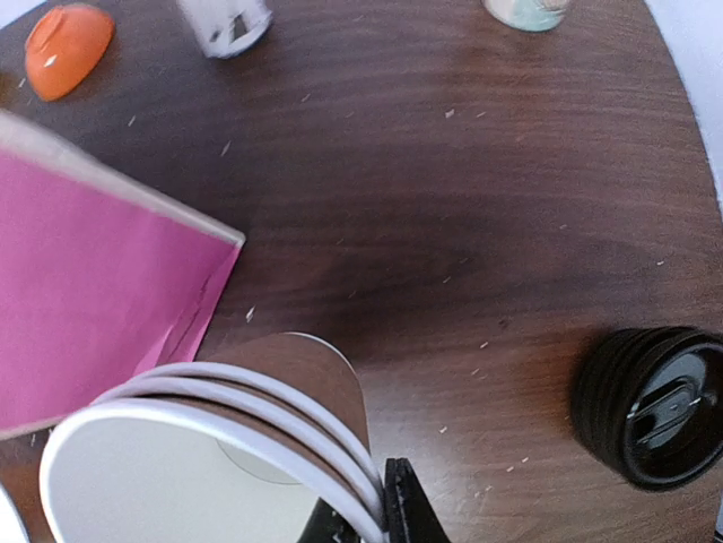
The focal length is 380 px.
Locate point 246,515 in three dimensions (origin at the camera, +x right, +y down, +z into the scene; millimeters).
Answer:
(-43, 89, 114)

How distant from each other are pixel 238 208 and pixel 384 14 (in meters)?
0.202

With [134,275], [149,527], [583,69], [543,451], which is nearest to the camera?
[149,527]

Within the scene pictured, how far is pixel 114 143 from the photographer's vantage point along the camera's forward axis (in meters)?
0.274

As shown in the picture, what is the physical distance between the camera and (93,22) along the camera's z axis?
0.893 feet

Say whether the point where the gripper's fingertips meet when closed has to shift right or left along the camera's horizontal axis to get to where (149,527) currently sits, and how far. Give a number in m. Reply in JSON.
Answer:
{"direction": "left", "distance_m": 0.073}

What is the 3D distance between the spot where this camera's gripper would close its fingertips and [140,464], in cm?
7.3

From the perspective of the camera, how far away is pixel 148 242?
151 millimetres

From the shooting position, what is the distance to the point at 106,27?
0.288m

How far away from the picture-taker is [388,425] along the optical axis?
0.228 m

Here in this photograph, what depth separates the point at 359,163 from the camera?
25.4 centimetres

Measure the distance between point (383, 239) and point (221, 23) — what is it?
218 mm

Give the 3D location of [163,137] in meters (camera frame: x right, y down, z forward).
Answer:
(-0.166, -0.106, 0.270)

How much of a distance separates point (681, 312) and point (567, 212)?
126 millimetres

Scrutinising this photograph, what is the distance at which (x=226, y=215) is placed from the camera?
0.838 ft

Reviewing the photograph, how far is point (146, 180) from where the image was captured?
10.44 inches

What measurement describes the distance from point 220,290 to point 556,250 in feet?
0.744

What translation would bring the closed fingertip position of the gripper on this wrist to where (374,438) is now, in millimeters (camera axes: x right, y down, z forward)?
(3, 53, 135)

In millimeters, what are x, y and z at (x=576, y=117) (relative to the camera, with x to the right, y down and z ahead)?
(162, -117, 250)

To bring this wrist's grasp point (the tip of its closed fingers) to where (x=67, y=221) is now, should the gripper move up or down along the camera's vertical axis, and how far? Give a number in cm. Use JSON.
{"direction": "up", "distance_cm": 7.1}

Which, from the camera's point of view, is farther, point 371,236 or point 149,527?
point 371,236

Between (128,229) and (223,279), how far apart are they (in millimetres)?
106

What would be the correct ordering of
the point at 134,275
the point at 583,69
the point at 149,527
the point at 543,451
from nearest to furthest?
the point at 149,527
the point at 134,275
the point at 543,451
the point at 583,69

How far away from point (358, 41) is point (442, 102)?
0.288 feet

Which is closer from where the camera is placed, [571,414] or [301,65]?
[571,414]

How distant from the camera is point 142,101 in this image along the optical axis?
10.94 inches
